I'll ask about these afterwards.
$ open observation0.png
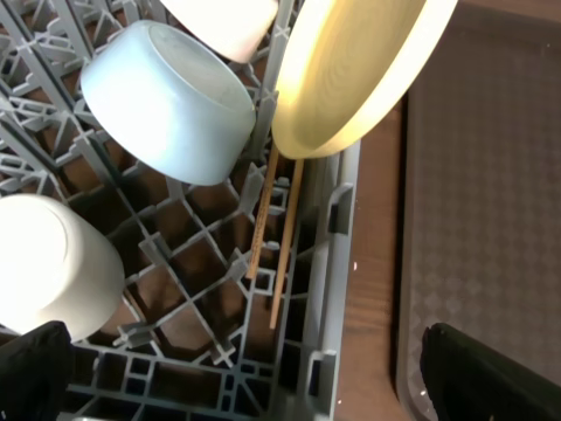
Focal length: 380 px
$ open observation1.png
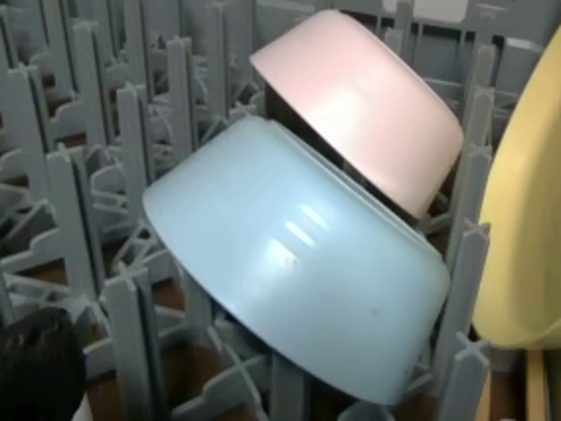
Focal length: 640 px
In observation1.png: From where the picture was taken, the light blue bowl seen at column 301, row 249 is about 18.9 centimeters away.
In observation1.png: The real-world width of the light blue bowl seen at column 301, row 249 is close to 5.4 centimeters.
